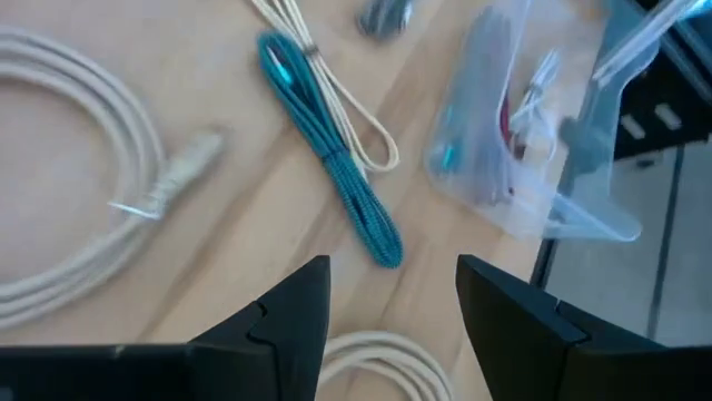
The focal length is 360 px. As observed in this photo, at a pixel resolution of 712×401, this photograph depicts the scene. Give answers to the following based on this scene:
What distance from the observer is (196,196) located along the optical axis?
200 millimetres

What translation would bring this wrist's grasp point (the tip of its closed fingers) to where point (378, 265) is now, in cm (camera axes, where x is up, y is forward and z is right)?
(-2.2, 13.2, 0.3)

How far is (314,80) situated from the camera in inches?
9.22

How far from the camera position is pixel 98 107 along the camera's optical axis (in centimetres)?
18.2

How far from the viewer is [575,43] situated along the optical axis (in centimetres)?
38.7

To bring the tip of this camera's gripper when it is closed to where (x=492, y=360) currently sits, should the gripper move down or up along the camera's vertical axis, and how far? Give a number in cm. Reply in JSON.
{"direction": "down", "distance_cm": 1.8}

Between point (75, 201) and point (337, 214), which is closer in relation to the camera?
point (75, 201)

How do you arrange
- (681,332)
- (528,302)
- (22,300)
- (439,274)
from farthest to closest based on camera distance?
(681,332), (439,274), (22,300), (528,302)

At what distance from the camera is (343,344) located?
0.211 metres

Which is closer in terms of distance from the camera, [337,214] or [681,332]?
[337,214]

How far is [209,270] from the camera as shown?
197mm

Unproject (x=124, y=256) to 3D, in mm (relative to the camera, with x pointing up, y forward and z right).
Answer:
(-26, 175, -115)

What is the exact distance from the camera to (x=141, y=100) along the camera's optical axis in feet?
0.644

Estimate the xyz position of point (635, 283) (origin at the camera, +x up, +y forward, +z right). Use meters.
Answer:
(-0.344, 1.554, 1.207)

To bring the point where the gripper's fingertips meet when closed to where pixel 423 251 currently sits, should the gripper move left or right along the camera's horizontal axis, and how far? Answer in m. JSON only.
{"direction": "right", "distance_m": 0.036}

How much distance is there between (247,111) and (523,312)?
19.7 cm

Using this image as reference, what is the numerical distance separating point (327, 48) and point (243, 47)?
5.9cm

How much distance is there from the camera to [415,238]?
0.847 feet

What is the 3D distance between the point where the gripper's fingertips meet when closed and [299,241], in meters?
0.121

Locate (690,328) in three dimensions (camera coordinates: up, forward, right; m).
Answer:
(-0.561, 1.622, 1.507)

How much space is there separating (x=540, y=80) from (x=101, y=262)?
0.378 m

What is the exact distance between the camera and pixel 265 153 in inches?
8.71

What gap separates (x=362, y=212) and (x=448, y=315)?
0.101m

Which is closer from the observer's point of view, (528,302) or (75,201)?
(528,302)

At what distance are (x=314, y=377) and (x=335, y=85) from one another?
20.5cm

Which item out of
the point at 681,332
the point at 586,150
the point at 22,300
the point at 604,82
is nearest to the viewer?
the point at 22,300

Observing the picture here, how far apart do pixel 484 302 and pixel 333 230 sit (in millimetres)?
153
